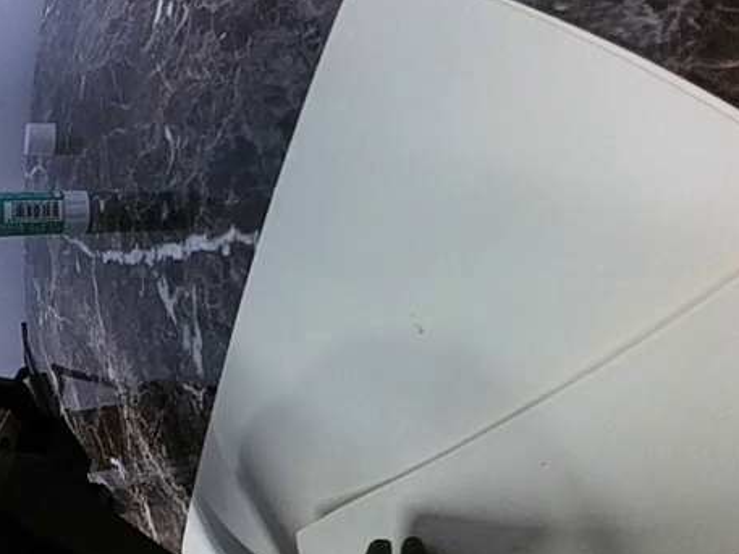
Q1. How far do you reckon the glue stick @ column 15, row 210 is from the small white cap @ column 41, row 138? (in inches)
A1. 5.6 in.

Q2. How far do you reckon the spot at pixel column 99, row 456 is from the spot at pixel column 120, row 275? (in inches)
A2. 5.6 in.

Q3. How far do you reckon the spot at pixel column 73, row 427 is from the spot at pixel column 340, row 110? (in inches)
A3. 14.1 in.

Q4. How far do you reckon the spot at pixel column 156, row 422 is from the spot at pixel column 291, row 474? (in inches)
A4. 4.1 in.

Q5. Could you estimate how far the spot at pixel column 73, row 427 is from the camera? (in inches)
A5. 14.1 in.

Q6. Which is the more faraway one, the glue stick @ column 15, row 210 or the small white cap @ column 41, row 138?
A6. The small white cap.

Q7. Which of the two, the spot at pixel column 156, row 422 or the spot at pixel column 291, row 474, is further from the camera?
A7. The spot at pixel column 156, row 422.

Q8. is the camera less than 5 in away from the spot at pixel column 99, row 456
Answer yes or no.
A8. No.

